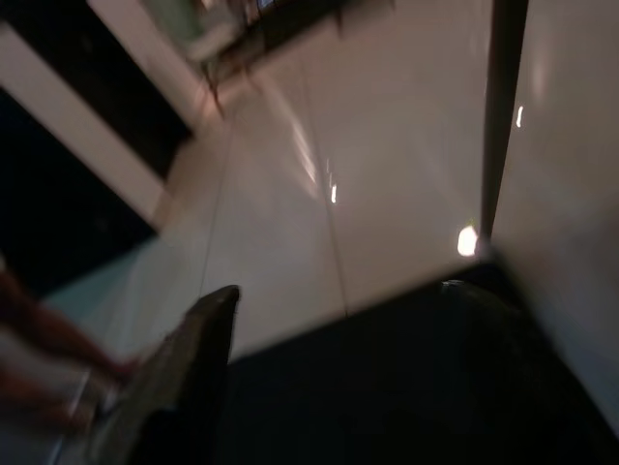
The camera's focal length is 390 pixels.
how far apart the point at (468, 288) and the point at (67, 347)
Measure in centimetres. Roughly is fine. 127 cm
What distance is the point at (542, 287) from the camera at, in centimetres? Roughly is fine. 83 cm
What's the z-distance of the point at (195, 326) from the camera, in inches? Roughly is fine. 3 in
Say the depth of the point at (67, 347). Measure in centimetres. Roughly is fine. 110 cm
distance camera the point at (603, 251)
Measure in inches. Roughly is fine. 33 in
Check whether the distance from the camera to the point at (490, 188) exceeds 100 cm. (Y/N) N
